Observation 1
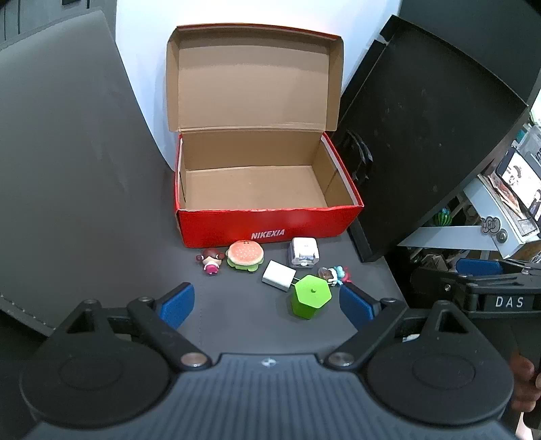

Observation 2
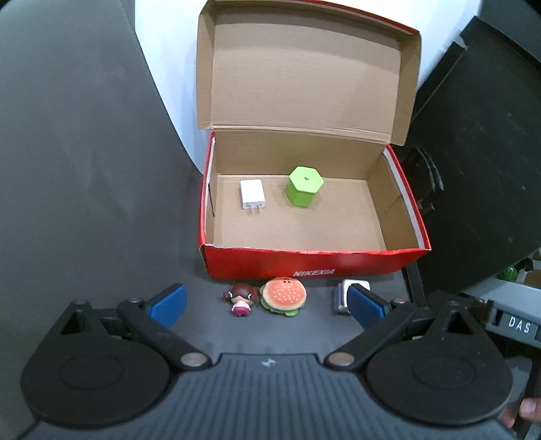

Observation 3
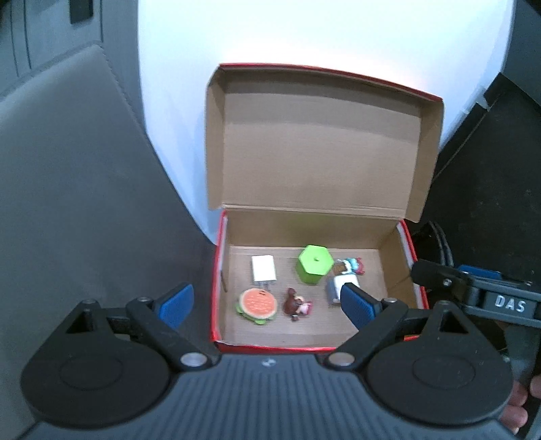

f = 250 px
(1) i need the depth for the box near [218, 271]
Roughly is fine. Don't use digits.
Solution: Three hundred forty-two millimetres.
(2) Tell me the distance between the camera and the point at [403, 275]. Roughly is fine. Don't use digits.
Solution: Three hundred eighty-nine millimetres.
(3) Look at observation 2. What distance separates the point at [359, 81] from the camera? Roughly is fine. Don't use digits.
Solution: Three hundred eight millimetres.
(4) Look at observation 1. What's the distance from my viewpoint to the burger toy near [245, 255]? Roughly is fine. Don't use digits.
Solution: Four hundred fifteen millimetres.
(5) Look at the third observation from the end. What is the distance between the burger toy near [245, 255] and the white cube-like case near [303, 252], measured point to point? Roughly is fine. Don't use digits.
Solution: Ninety-nine millimetres.
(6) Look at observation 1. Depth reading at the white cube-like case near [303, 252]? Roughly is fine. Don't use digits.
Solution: Four hundred thirty millimetres.
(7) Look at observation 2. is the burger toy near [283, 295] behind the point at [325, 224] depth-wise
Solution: No.
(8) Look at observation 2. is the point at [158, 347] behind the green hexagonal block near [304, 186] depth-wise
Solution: No.
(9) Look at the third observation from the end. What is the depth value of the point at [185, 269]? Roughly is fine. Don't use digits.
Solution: Four hundred three millimetres.
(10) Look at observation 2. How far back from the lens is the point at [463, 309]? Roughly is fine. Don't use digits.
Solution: Seventy-eight millimetres.
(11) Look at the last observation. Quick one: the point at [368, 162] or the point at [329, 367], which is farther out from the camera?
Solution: The point at [368, 162].
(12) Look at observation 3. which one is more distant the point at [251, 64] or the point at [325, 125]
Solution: The point at [325, 125].
